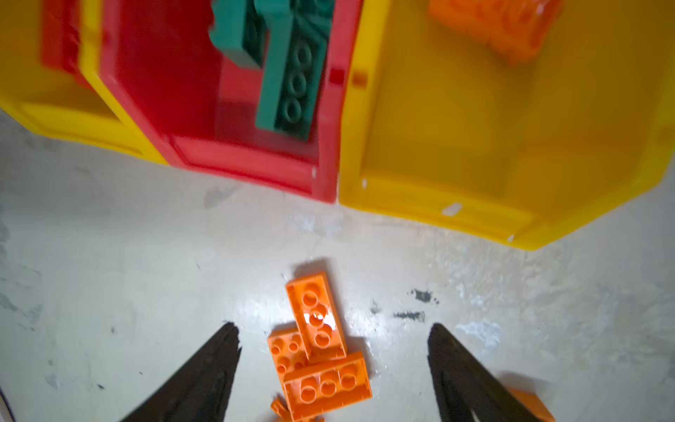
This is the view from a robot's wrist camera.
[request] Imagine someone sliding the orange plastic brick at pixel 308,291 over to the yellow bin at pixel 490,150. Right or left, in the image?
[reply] right
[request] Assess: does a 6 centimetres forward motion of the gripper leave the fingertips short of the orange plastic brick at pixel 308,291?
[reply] yep
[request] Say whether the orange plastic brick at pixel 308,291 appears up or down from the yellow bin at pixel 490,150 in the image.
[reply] down
